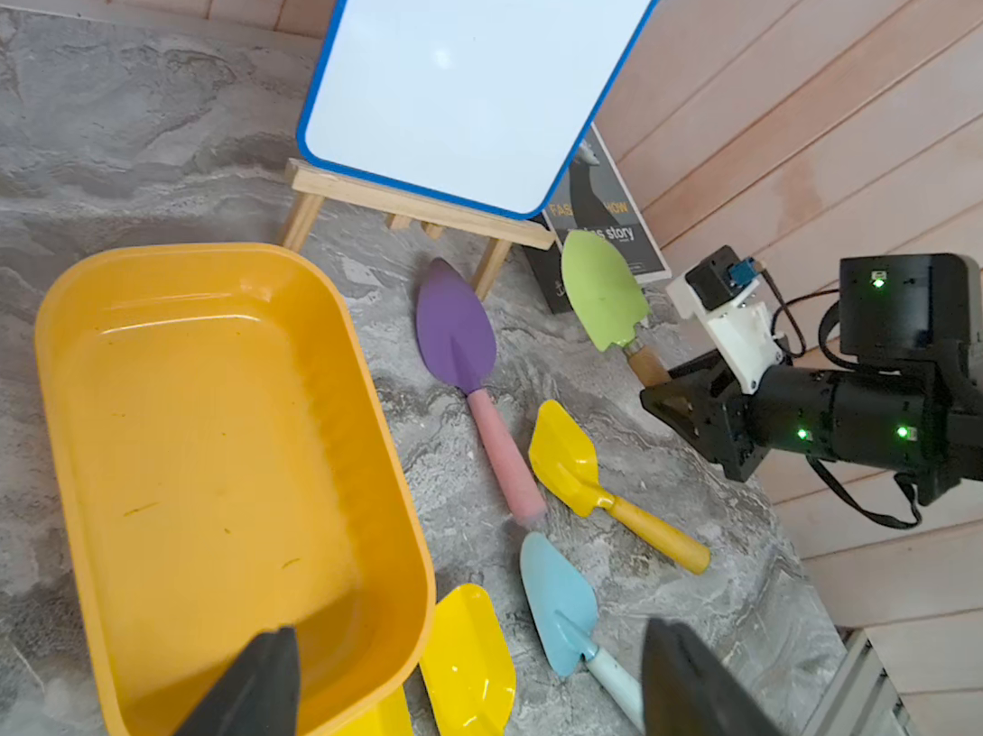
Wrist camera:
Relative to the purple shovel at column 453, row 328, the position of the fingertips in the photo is lower.
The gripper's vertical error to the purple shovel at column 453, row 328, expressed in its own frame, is 0.159 m down.
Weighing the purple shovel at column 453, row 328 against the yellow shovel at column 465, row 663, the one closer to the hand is the yellow shovel.
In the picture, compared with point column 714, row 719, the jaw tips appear higher.
